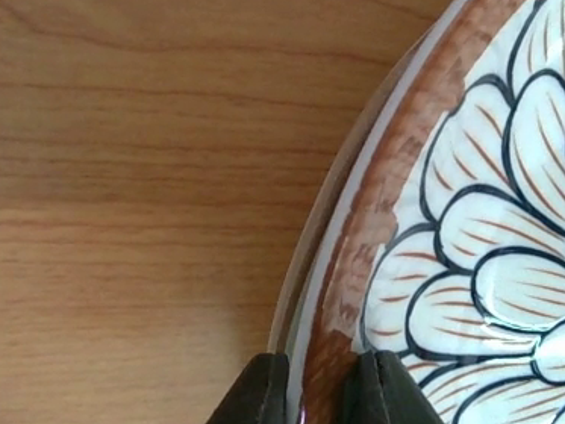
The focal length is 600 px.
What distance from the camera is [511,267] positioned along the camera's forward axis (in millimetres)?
113

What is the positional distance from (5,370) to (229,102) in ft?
0.23

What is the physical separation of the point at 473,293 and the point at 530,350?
2.2 cm

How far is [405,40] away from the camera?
0.398 feet

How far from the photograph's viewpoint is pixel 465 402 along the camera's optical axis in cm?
11.7

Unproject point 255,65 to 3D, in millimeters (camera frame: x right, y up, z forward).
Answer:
(-5, 29, 117)

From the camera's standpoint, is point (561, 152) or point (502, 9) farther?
point (561, 152)

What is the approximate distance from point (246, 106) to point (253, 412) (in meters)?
0.07

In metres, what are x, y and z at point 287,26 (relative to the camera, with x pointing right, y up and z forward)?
(0.001, 0.037, 0.117)

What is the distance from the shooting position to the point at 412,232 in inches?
3.95

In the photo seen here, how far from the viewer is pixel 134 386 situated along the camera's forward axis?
130mm

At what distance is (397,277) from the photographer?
10.1cm

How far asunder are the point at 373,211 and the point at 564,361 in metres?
0.07

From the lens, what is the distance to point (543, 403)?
0.13m

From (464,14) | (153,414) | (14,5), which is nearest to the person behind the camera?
(464,14)

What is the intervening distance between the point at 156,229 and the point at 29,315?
3.0 centimetres

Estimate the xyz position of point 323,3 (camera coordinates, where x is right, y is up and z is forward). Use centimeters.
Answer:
(0.8, 4.2, 11.7)

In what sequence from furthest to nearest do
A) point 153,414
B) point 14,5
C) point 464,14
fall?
point 153,414 → point 14,5 → point 464,14

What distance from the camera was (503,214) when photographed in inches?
4.28

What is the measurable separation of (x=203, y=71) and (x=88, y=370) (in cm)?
6.6

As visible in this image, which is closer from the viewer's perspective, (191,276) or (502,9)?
(502,9)

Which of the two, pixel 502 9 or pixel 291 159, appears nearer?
pixel 502 9

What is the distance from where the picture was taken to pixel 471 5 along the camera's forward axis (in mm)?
79
